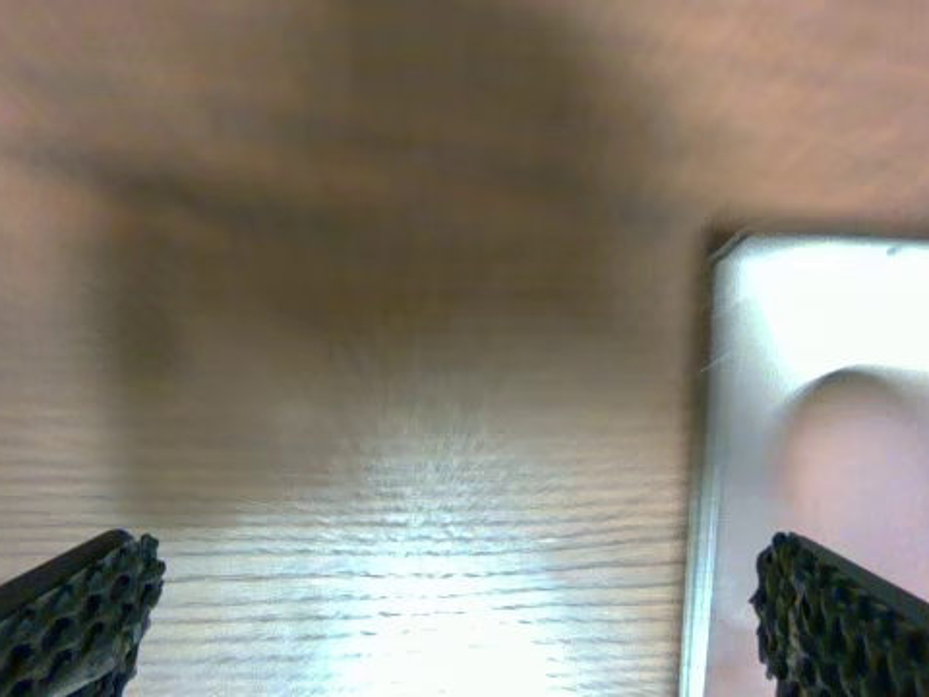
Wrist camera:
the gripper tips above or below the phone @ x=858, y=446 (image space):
below
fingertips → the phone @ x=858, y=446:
13.1 cm
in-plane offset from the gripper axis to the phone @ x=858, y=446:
right: 10.9 cm and down: 2.5 cm
